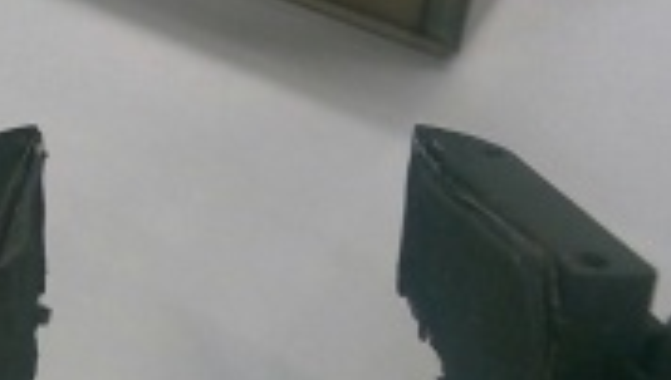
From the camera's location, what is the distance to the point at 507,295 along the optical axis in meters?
0.08

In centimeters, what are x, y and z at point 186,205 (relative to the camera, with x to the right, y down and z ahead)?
(-3.1, 0.3, 16.8)

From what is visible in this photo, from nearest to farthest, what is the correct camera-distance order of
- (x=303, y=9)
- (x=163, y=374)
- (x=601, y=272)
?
1. (x=601, y=272)
2. (x=163, y=374)
3. (x=303, y=9)

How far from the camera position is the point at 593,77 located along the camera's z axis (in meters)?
0.19

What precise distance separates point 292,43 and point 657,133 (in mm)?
78

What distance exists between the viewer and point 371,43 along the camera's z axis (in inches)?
7.60

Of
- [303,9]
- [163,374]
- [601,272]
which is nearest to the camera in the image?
[601,272]

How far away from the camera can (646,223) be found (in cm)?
17.1

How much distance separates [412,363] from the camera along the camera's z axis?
15.4 centimetres

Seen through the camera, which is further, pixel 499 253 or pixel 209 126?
pixel 209 126

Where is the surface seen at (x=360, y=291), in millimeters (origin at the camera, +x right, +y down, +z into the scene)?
(4, 19, 160)

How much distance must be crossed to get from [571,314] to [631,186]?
0.11 meters

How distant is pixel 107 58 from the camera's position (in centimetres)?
18.9

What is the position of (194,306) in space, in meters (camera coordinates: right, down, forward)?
(-0.027, 0.022, 0.157)

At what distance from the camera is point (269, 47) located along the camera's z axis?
0.19 m

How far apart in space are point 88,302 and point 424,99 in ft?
0.27

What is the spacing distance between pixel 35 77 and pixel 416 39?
0.290 ft

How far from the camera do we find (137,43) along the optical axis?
7.55 inches

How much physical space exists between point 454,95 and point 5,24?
10.9cm

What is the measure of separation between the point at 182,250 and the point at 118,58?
5.5 cm

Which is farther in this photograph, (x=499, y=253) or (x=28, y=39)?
(x=28, y=39)

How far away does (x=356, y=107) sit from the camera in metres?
0.18

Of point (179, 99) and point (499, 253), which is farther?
point (179, 99)
